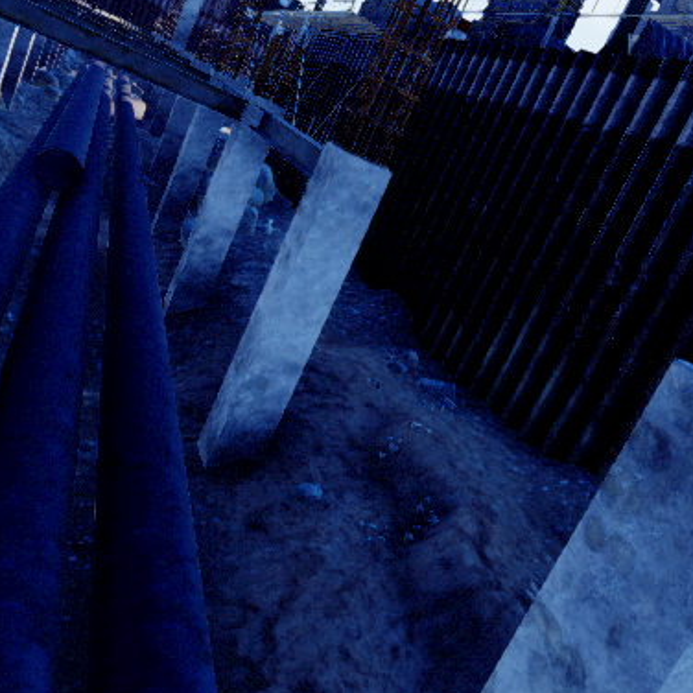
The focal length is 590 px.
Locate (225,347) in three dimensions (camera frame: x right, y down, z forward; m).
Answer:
(-1.91, -0.05, 10.23)

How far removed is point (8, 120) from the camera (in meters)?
18.3

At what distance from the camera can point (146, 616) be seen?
3.94 meters

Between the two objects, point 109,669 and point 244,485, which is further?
point 244,485

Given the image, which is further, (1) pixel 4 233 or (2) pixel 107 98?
(2) pixel 107 98

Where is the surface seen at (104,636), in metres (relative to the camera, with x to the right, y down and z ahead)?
(-1.37, 1.66, 3.94)

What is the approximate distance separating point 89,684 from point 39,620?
0.47 m

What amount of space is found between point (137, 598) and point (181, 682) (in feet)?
2.11

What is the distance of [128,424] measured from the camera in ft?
18.3

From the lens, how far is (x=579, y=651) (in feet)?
8.17

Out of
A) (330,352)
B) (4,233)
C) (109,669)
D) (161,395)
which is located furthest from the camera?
(330,352)

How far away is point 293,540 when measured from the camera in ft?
20.6

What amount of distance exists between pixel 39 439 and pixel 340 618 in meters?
2.83

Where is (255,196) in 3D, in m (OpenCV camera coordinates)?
(-2.74, -4.79, 18.60)

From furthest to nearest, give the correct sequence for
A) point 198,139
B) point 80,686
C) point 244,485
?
point 198,139, point 244,485, point 80,686

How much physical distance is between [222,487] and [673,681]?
17.7 feet

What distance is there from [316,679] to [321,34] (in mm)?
22668

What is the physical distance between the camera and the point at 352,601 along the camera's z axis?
18.3ft

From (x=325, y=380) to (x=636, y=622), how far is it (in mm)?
7097

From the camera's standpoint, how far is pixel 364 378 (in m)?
9.36

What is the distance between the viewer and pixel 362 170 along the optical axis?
609cm

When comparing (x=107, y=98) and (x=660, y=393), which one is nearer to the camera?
(x=660, y=393)

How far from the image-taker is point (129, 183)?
1281cm
